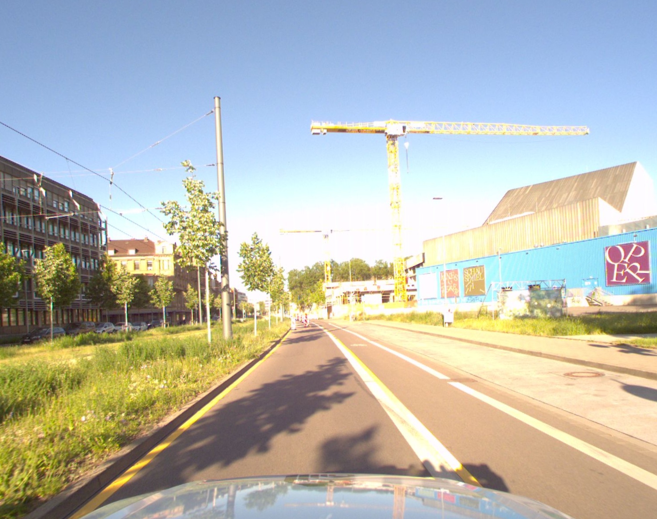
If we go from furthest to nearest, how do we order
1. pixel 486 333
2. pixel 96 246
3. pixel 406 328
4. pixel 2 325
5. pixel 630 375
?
1. pixel 96 246
2. pixel 2 325
3. pixel 406 328
4. pixel 486 333
5. pixel 630 375

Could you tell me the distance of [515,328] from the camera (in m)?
20.1

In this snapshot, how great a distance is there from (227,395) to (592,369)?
8.24 m

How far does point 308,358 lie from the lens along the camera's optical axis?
1427 cm

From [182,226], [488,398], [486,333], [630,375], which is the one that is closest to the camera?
[488,398]

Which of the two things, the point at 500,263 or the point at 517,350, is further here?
the point at 500,263

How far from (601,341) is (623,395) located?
756 cm

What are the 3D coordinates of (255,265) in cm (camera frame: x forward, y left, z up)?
(2485, 427, -39)

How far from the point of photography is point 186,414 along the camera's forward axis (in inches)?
242

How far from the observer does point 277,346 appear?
19.8m

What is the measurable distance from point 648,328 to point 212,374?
51.6 feet

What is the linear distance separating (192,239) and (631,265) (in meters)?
50.0

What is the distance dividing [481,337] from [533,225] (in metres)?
70.0

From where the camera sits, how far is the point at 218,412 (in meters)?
6.50

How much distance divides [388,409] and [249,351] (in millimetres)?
8099

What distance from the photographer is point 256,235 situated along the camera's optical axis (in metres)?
25.6

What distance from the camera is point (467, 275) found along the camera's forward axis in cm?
6797

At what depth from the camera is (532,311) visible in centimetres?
2892

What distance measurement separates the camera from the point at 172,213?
43.6 feet

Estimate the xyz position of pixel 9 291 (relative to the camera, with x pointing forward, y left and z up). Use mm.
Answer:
(34260, 26242, -2620)

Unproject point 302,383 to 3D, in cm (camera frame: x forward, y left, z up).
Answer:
(899, 58, -265)

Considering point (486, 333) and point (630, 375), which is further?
point (486, 333)

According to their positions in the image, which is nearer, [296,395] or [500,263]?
[296,395]
